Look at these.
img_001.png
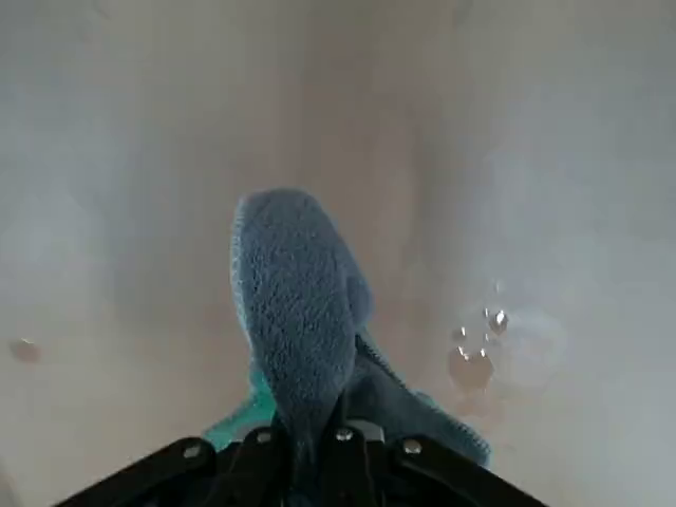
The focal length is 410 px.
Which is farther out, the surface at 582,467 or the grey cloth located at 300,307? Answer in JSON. {"value": "surface at 582,467"}
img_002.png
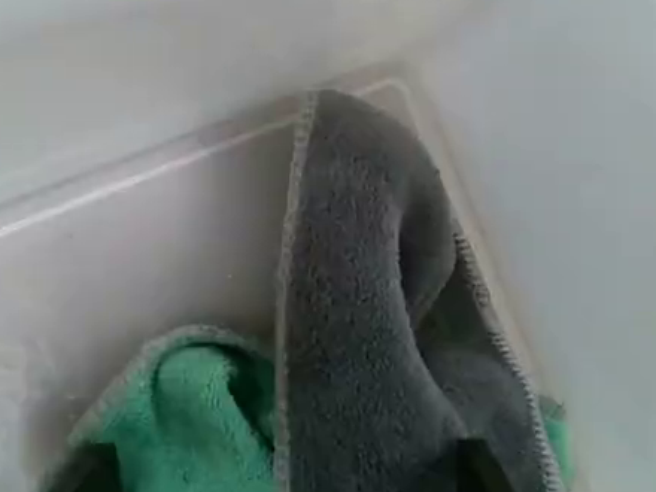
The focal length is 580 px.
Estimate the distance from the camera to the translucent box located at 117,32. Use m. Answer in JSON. {"value_m": 0.09}
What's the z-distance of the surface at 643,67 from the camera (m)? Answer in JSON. {"value_m": 0.12}
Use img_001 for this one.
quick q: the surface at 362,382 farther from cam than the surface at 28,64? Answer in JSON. {"value": false}
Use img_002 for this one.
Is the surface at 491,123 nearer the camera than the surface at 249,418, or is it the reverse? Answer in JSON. {"value": "surface at 249,418"}
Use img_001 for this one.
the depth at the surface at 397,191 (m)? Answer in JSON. {"value_m": 0.25}
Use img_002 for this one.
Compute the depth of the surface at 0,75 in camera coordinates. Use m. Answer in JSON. {"value_m": 0.09}
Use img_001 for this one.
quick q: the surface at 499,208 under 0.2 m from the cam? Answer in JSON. {"value": false}
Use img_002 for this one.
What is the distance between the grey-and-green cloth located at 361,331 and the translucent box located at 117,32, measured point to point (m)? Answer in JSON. {"value_m": 0.08}
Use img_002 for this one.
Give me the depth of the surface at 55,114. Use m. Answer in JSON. {"value_m": 0.12}
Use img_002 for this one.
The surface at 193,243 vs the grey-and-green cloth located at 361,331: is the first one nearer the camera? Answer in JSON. {"value": false}
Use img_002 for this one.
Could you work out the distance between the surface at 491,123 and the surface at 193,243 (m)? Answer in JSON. {"value_m": 0.10}
